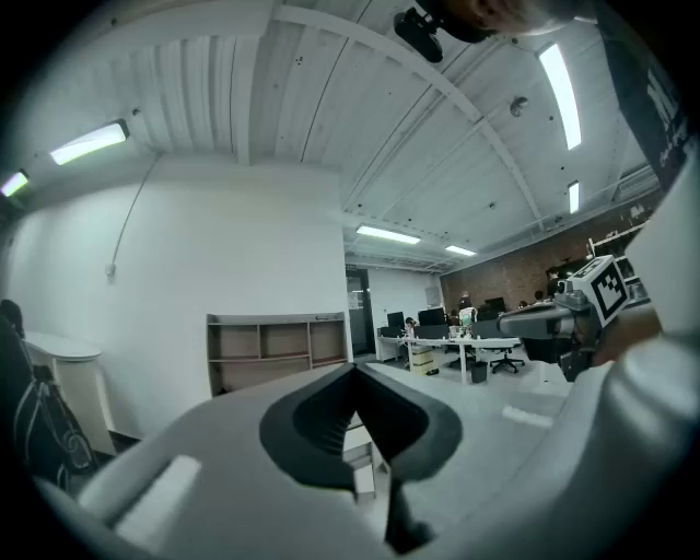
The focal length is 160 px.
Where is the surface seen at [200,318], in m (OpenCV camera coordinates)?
(-0.966, 0.238, 0.827)

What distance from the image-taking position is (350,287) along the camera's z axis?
4.240 m

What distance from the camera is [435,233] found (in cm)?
328.2

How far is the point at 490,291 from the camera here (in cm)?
405.6

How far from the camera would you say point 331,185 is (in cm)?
155.6

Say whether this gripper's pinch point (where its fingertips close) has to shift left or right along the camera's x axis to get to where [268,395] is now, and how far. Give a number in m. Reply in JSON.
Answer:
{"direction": "left", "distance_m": 0.044}

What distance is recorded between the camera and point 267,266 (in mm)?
1104

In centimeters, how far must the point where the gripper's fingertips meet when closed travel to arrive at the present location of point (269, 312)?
109.6

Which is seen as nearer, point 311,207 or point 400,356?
point 311,207

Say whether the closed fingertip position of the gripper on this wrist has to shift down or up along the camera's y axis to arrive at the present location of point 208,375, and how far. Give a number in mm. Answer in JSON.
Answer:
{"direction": "down", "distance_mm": 469}

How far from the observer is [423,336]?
2.819 meters

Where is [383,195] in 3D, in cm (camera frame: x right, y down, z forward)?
(44.5, -121.0, 212.3)

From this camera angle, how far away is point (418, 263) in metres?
4.976

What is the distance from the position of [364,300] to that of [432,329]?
2.016 metres

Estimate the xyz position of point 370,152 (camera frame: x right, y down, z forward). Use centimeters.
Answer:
(19.6, -135.6, 146.2)

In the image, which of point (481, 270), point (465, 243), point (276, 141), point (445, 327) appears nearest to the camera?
point (276, 141)

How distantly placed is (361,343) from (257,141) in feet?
13.781

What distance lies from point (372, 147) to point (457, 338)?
9.145 ft

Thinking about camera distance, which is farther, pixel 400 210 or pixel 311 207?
pixel 400 210

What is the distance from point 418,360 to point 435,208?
2.830 meters

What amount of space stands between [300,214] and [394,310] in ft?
12.938

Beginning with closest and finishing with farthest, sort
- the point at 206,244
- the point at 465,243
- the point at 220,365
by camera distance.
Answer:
the point at 220,365 < the point at 206,244 < the point at 465,243

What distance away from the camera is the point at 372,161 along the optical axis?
1564 mm

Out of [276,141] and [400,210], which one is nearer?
[276,141]

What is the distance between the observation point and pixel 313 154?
1418 millimetres

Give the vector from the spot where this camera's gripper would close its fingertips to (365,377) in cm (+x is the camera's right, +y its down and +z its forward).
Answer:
(0.1, 0.6, -1.7)

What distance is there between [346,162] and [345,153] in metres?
0.113
